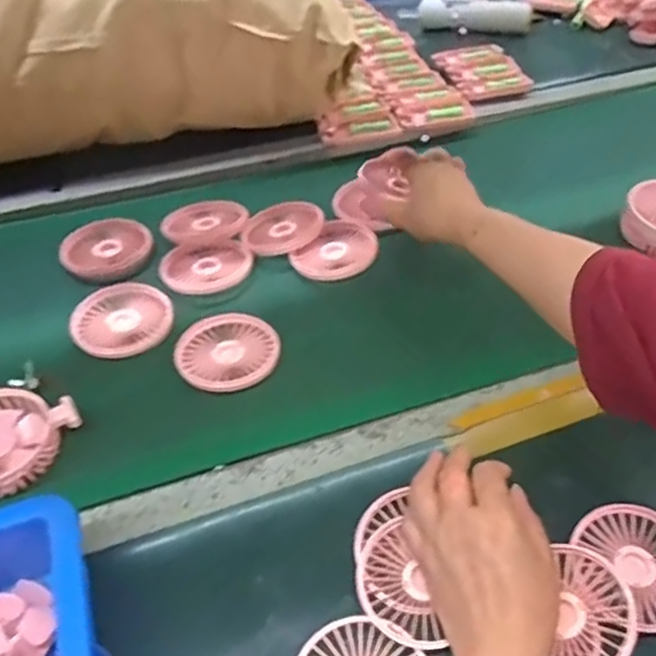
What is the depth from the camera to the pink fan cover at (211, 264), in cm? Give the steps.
Edges: (158, 273), (254, 262)
Actual size across the view ≈ 9.8 cm
Apparent size = √((254 − 158)² + (273 − 262)²) = 97 px
Focal length ≈ 640 px
Depth = focal length × actual size ÷ apparent size = 640 × 9.8 ÷ 97 = 64.7 cm
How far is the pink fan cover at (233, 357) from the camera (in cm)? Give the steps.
Edges: (173, 353), (280, 353)
Actual size across the view ≈ 9.7 cm
Apparent size = 280 − 173 = 107 px
Depth = focal length × actual size ÷ apparent size = 640 × 9.7 ÷ 107 = 58.0 cm
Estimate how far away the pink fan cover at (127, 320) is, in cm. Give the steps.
Edges: (69, 320), (173, 320)
Actual size across the view ≈ 10.0 cm
Apparent size = 173 − 69 = 104 px
Depth = focal length × actual size ÷ apparent size = 640 × 10.0 ÷ 104 = 61.5 cm
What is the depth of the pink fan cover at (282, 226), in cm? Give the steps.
Edges: (245, 243), (322, 211)
Actual size across the view ≈ 9.0 cm
Apparent size = √((322 − 245)² + (243 − 211)²) = 83 px
Depth = focal length × actual size ÷ apparent size = 640 × 9.0 ÷ 83 = 69.4 cm
